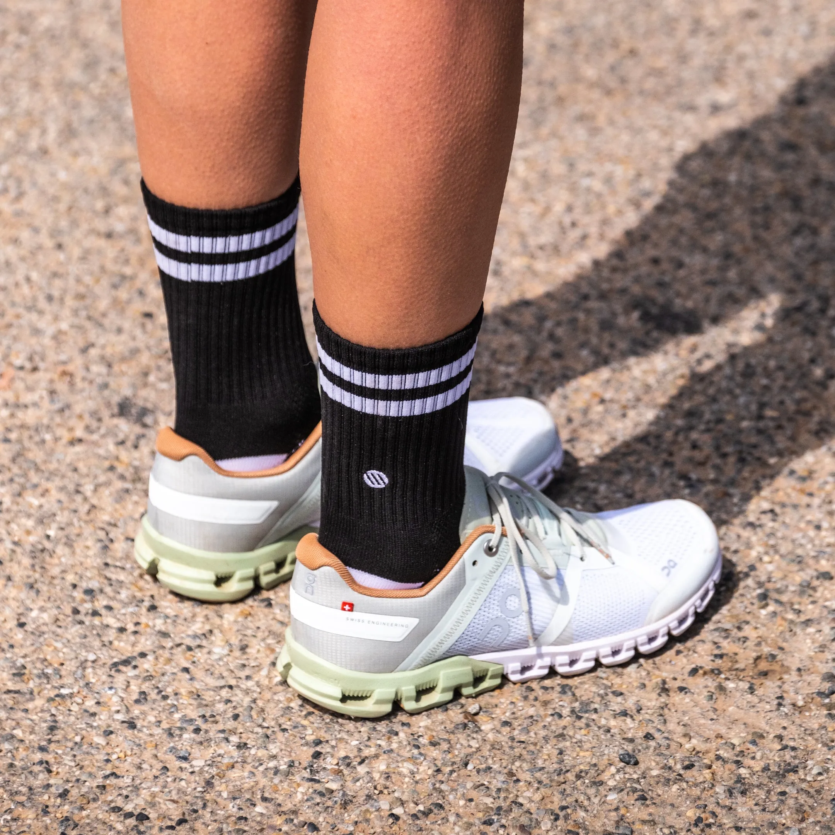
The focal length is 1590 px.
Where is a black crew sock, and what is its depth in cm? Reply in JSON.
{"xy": [235, 325], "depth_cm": 91.5}
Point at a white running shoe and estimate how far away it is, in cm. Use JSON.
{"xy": [498, 601], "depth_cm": 89.9}
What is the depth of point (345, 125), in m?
0.759
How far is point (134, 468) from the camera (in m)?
1.081
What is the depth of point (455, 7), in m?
0.732
